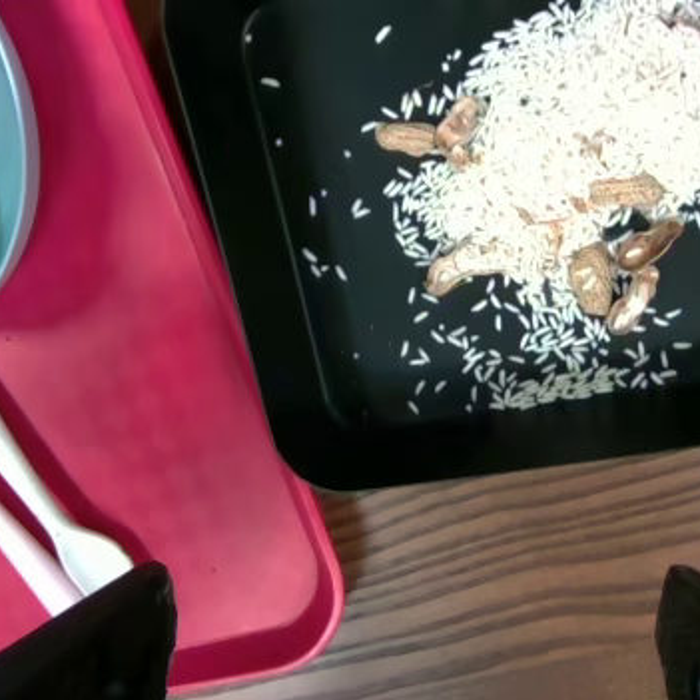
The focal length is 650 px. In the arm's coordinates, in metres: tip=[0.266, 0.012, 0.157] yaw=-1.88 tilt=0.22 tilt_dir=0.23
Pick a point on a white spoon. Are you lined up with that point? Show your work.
White spoon: pixel (94, 559)
Spot straight below the gripper: (463, 346)
Error right in the image ~ -0.165 m
Error up in the image ~ -0.105 m
Image right, in the arm's axes = (cos(yaw), sin(yaw)) = (cos(-1.88), sin(-1.88)) = (-0.304, -0.953)
Image up, in the arm's axes = (-sin(yaw), cos(yaw)) = (0.953, -0.304)
Move = error right * image right + error up * image up = -0.165 * (-0.304, -0.953) + (-0.105) * (0.953, -0.304) = (-0.050, 0.189) m
Goal = tip + move = (0.266, 0.012) + (-0.050, 0.189) = (0.216, 0.201) m
Distance to move = sqrt((-0.050)**2 + 0.189**2) = 0.196 m
Lined up (within 0.02 m)? 0.196 >= 0.02, so no
